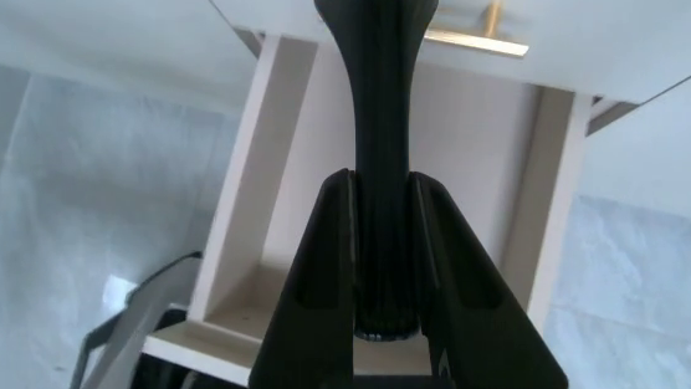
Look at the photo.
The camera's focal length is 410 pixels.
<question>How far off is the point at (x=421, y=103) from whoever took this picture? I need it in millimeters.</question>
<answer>587 millimeters</answer>
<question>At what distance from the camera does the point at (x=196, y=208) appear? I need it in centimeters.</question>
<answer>103.5 centimeters</answer>
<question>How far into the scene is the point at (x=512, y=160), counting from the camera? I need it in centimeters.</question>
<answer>56.3 centimeters</answer>
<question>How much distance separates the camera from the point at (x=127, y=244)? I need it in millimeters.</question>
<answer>1046 millimeters</answer>
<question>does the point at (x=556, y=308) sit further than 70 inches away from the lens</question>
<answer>no</answer>
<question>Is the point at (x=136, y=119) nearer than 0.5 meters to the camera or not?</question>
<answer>no</answer>
